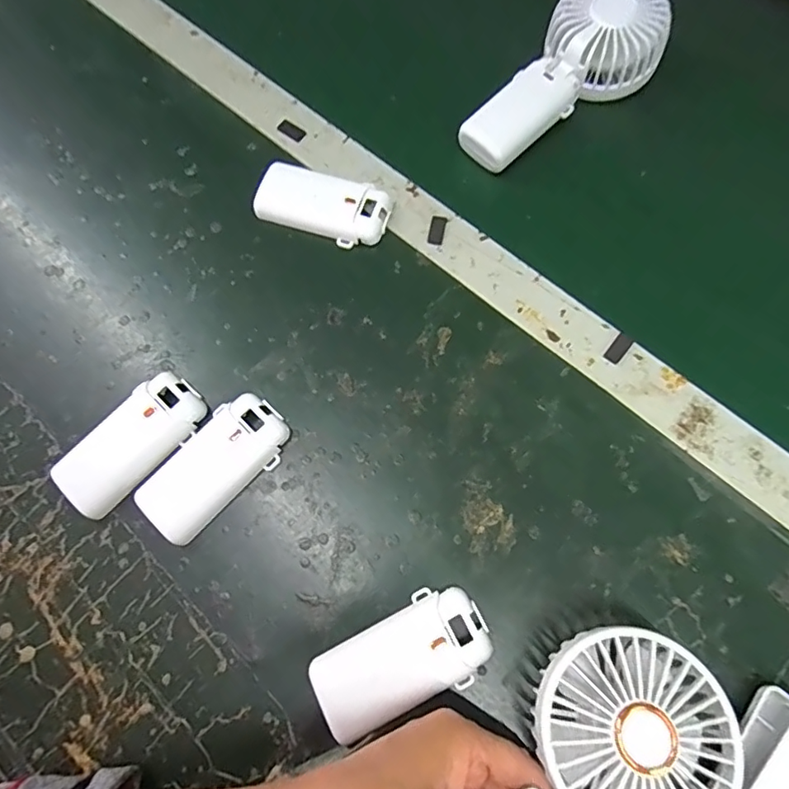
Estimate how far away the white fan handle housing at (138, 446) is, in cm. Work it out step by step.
Endpoints: (69, 501), (190, 385)
True span ≈ 10.3 cm
Span in the image = √((190 - 69)² + (501 - 385)²) = 168 px
Focal length ≈ 530 px
Depth = focal length · true span / span in the image = 530 · 10.3 / 168 = 32.5 cm
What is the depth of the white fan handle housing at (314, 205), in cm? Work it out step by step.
Endpoints: (259, 184), (387, 226)
True span ≈ 9.5 cm
Span in the image = √((387 - 259)² + (226 - 184)²) = 135 px
Depth = focal length · true span / span in the image = 530 · 9.5 / 135 = 37.3 cm
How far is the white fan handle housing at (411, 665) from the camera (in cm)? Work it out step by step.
Endpoints: (316, 699), (484, 619)
True span ≈ 9.8 cm
Span in the image = √((484 - 316)² + (699 - 619)²) = 186 px
Depth = focal length · true span / span in the image = 530 · 9.8 / 186 = 27.9 cm
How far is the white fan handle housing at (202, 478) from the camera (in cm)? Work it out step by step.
Endpoints: (155, 528), (275, 409)
True span ≈ 10.1 cm
Span in the image = √((275 - 155)² + (528 - 409)²) = 169 px
Depth = focal length · true span / span in the image = 530 · 10.1 / 169 = 31.7 cm
